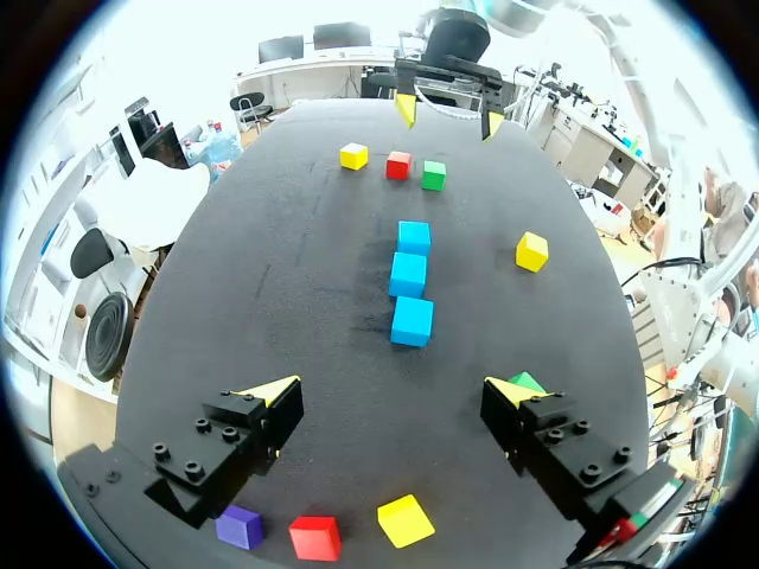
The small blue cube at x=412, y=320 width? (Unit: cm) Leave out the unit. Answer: 3.0
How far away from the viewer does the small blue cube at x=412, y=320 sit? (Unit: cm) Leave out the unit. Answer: 19.4
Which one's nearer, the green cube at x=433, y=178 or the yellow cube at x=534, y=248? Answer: yellow cube
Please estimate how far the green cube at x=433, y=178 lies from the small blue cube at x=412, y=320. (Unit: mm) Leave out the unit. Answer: 217
